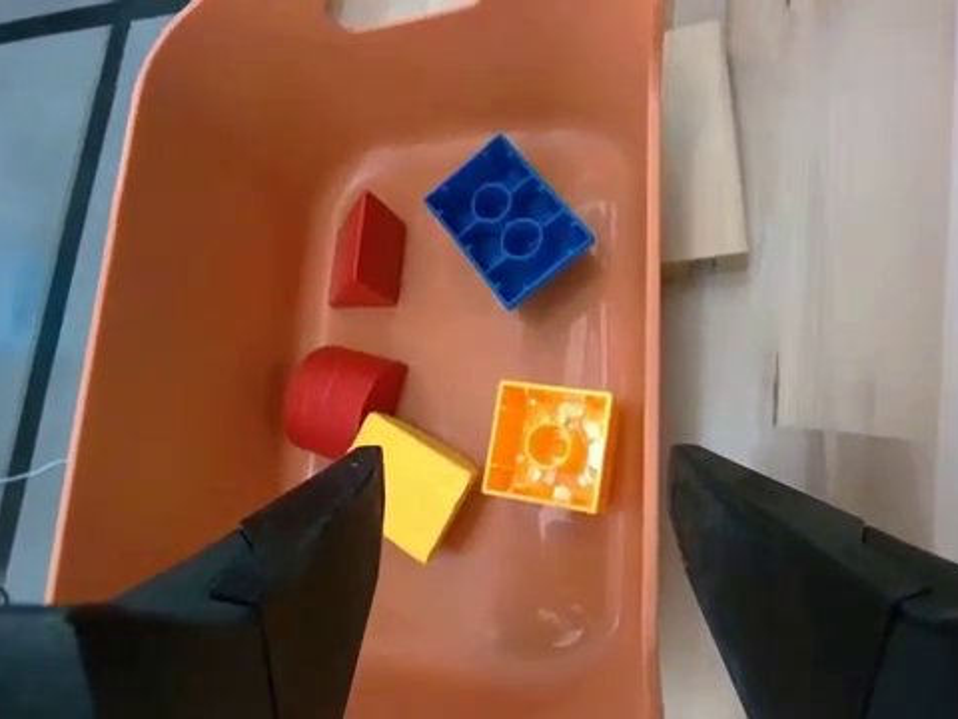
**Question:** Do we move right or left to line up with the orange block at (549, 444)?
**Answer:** Right.

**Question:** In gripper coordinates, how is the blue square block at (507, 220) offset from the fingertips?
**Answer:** Right by 0.2 centimetres, up by 3.0 centimetres, forward by 10.2 centimetres.

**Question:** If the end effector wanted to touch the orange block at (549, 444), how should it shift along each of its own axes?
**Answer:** Right by 1.3 centimetres, down by 2.5 centimetres, forward by 6.2 centimetres.

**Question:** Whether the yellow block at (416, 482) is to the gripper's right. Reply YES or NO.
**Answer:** NO.

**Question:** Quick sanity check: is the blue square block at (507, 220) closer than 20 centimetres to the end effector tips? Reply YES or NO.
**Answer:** YES.

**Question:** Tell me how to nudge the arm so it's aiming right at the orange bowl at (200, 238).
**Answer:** Left by 9.2 centimetres, up by 2.4 centimetres.

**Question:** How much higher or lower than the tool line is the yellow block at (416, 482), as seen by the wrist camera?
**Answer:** Down by 4.0 centimetres.

